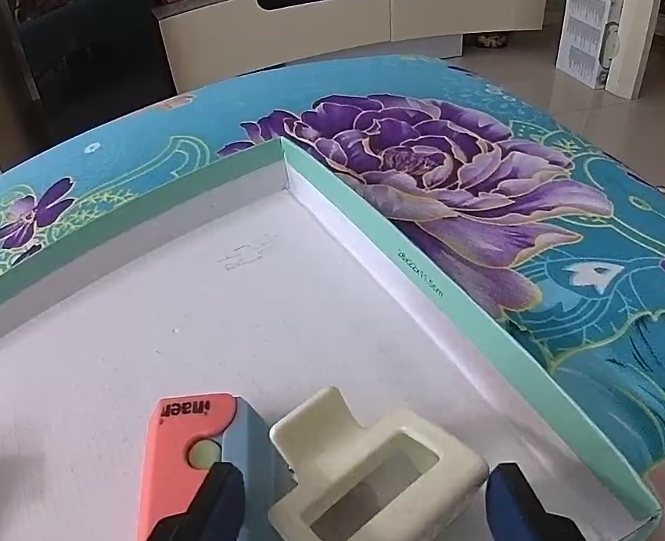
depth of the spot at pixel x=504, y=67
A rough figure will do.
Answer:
1499 millimetres.
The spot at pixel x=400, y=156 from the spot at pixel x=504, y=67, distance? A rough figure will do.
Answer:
1498 millimetres.
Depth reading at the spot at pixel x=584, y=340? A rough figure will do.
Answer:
165 millimetres.
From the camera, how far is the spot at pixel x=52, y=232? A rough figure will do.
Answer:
265 millimetres.
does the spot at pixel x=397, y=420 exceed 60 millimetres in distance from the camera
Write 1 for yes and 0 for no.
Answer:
1
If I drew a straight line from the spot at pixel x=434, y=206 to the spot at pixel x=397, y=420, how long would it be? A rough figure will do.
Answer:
133 millimetres.
